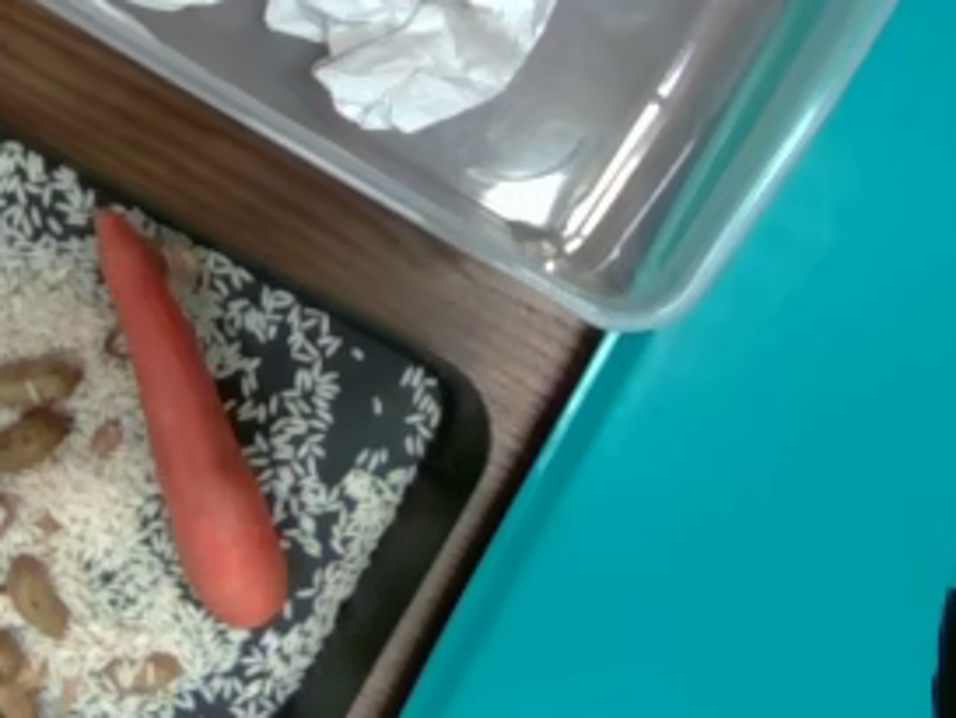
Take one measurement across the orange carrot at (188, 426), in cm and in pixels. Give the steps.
True span ~ 12.6 cm
Edges: (118, 215), (254, 624)
Span in the image = sqrt((254 - 118)**2 + (624 - 215)**2) = 431 px
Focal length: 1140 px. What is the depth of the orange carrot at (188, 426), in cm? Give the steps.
Depth = focal length * true span / span in the image = 1140 * 12.6 / 431 = 33.3 cm
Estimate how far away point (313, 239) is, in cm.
35.7
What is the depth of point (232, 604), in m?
0.332
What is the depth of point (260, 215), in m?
0.356
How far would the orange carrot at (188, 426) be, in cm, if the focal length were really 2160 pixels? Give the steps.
Depth = focal length * true span / span in the image = 2160 * 12.6 / 431 = 63.1 cm
